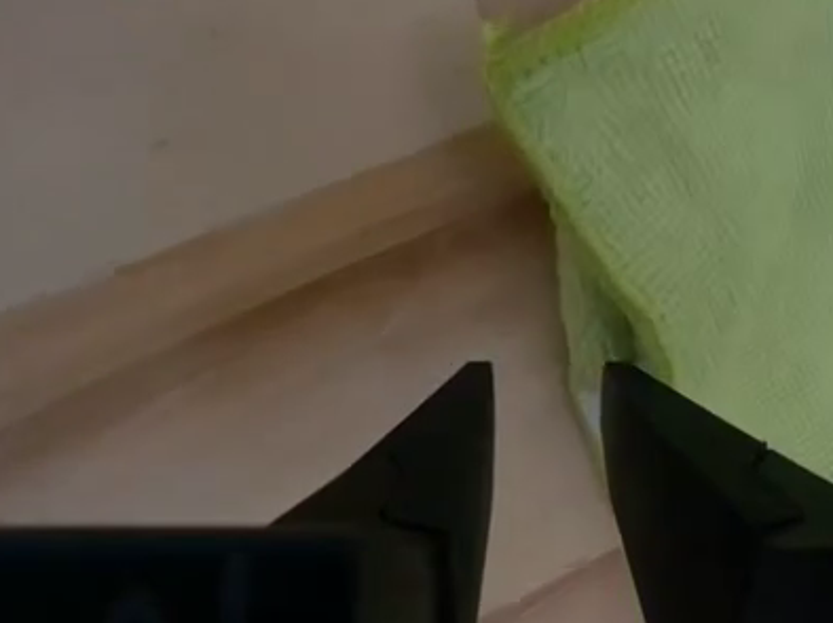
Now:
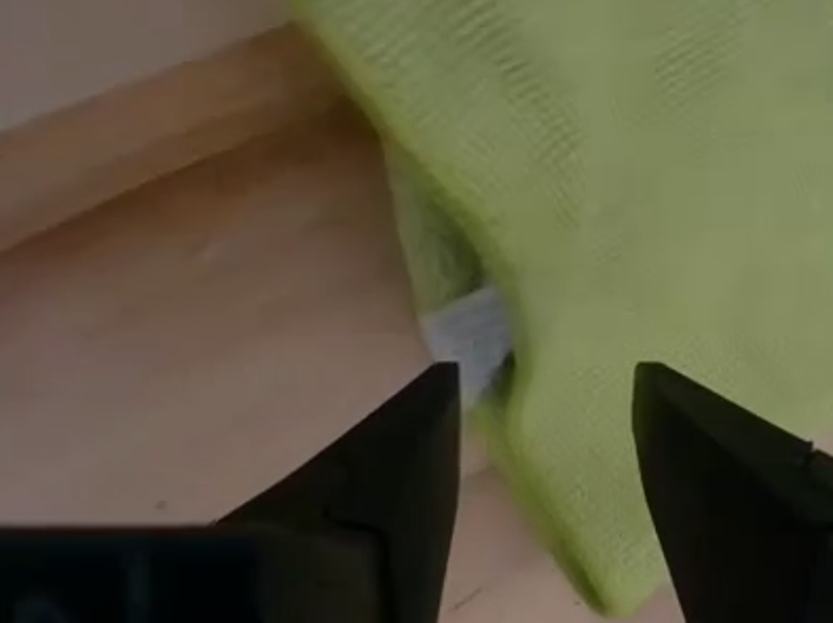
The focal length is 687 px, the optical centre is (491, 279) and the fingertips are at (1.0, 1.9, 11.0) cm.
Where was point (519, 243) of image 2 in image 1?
[674, 326]
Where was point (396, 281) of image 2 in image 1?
[557, 366]
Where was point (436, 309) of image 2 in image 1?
[591, 389]
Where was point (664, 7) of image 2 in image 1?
[820, 117]
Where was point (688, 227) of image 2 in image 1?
out of view
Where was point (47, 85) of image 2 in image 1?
[279, 180]
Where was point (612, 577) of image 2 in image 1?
out of view
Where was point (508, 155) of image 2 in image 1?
[671, 244]
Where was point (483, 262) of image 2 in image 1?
[638, 343]
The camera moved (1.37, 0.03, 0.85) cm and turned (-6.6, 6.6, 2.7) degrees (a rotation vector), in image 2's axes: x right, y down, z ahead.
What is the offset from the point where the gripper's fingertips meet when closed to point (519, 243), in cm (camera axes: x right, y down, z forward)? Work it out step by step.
Match in image 1: (674, 326)
Lens distortion: small
Corrected for the turn = (674, 326) rotated by (6.6, -6.6, -2.7) degrees = (591, 240)
Disparity in x = 591 - 519 = 72 px
Pixels from centre = 591 - 491 = 100 px
Depth = (focal length · move right - pixels from centre · move ahead) / disparity = (687 · 1.37 - 100 · 0.85) / 72 = (941.19 - 85) / 72 = 856.19 / 72 = 11.9 cm
Right of the camera = (x - centre x) · depth / focal length = (519 - 491) · 11.9 / 687 = 0.5 cm
Down from the camera = (y - centre y) · depth / focal length = (243 - 279) · 11.9 / 687 = -0.6 cm
Offset = (right, down, depth) - fingertips = (0.5, -0.6, 11.9) - (1.0, 1.9, 11.0) = (-0.5, -2.5, 0.9) cm
Between the fingers? no
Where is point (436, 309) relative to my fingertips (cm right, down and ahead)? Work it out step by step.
Match in image 1: (591, 389)
Lens distortion: small
Corrected for the turn = (591, 389) rotated by (6.6, -6.6, -2.7) degrees = (514, 305)
Disparity in x = 514 - 436 = 78 px
Pixels from centre = 514 - 491 = 23 px
Depth = (focal length · move right - pixels from centre · move ahead) / disparity = (687 · 1.37 - 23 · 0.85) / 78 = (941.19 - 19.55) / 78 = 921.64 / 78 = 11.8 cm
Right of the camera = (x - centre x) · depth / focal length = (436 - 491) · 11.8 / 687 = -0.9 cm
Down from the camera = (y - centre y) · depth / focal length = (309 - 279) · 11.8 / 687 = 0.5 cm
Offset = (right, down, depth) - fingertips = (-0.9, 0.5, 11.8) - (1.0, 1.9, 11.0) = (-1.9, -1.4, 0.8) cm
Between the fingers? maybe
